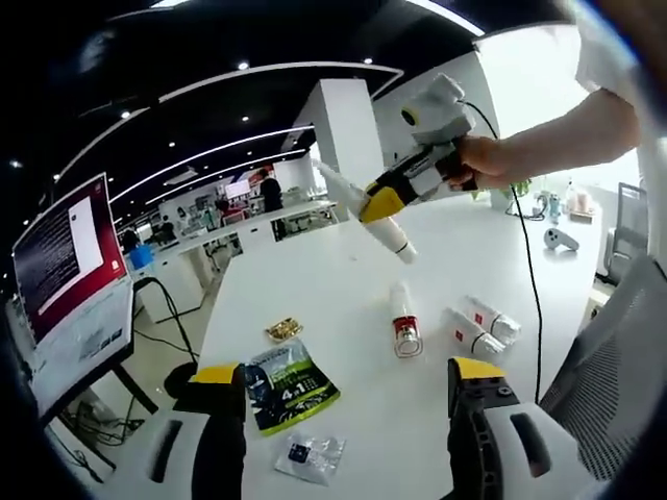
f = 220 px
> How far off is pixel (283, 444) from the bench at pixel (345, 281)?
15.8 inches
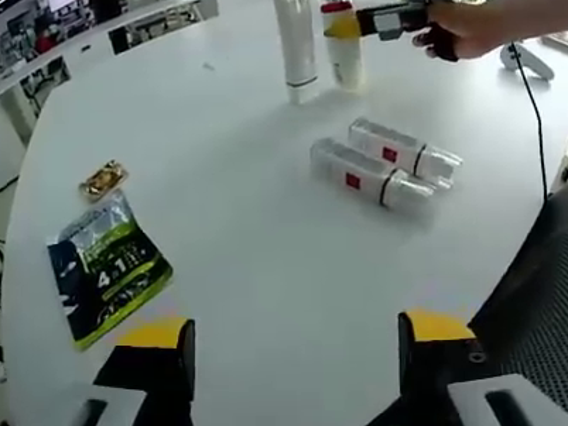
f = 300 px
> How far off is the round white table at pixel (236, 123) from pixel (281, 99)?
3.2 inches
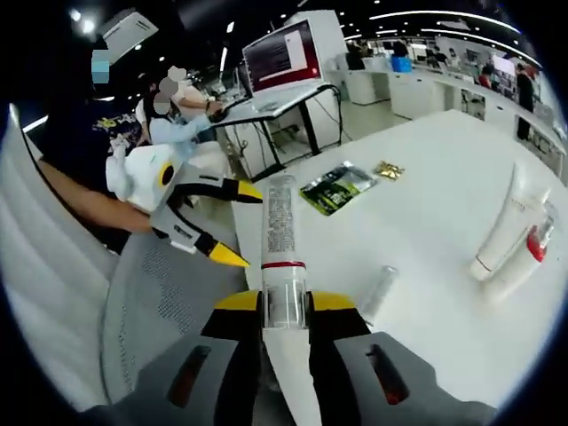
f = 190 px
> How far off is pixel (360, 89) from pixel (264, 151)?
98.9 inches
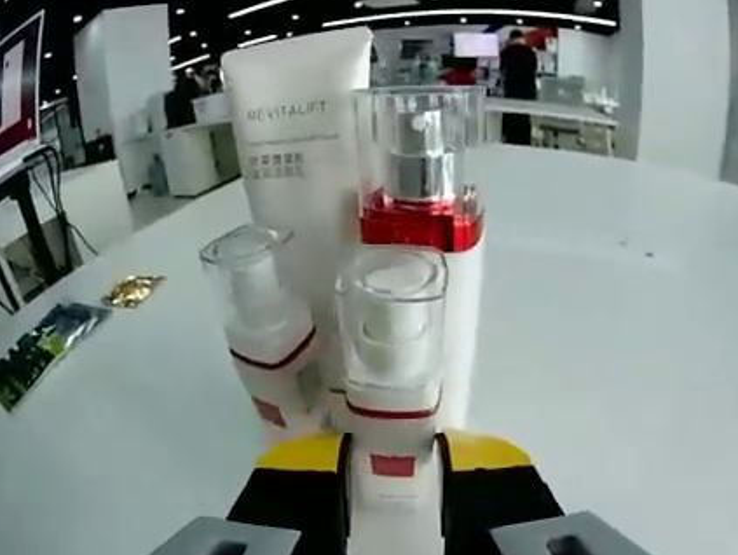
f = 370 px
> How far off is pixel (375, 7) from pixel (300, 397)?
231.9 inches
